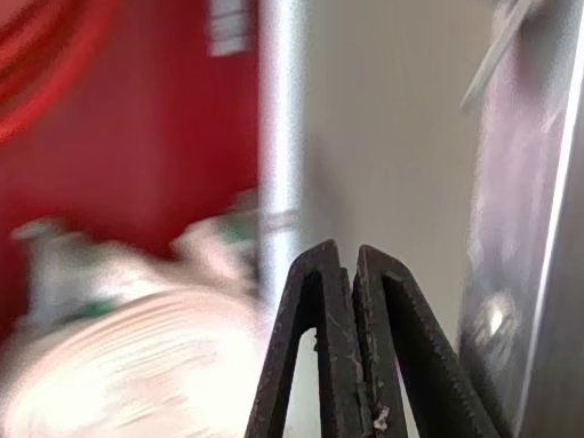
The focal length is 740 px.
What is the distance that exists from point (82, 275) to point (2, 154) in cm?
14.0

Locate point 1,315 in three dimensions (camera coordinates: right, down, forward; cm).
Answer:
(-30.0, 9.9, 76.0)

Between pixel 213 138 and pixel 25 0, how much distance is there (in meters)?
0.305

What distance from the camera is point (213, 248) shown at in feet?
2.526

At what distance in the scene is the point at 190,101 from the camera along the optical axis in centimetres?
79.4

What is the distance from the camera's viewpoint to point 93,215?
781 millimetres

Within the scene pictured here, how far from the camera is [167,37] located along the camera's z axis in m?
0.764

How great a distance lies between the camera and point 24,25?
0.565 m

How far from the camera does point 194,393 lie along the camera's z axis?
2.508ft

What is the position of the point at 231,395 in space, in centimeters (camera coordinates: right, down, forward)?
(-6.4, 18.8, 78.2)

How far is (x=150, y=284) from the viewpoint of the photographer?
2.386ft

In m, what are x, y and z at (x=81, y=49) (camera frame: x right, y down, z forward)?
(-0.170, -0.136, 0.615)

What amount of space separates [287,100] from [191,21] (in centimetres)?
16.4

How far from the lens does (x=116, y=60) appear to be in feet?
2.442

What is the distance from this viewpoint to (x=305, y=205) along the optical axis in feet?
2.313
